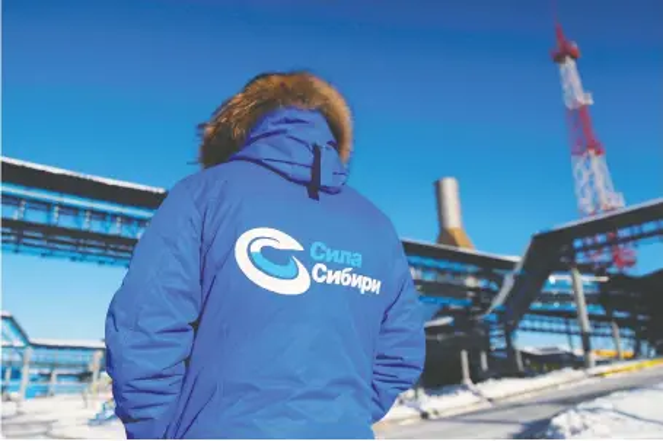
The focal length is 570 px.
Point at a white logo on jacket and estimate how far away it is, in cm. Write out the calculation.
Pixel: (295, 268)
Endpoints: (235, 252), (381, 281)
Span in the image = sqrt((381 - 235)^2 + (281 - 252)^2) = 149 px
Physical span ≈ 28.2 cm
Distance = focal length * physical span / span in the image = 570 * 28.2 / 149 = 107.9 cm
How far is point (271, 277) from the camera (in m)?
1.07
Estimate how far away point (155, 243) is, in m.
1.07
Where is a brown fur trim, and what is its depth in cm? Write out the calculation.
Pixel: (270, 101)
Endpoints: (198, 128), (343, 98)
Span in the image = sqrt((343 - 198)^2 + (128 - 98)^2) = 148 px
Physical span ≈ 29.6 cm
Distance = focal length * physical span / span in the image = 570 * 29.6 / 148 = 114.0 cm
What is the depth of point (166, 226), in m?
1.07
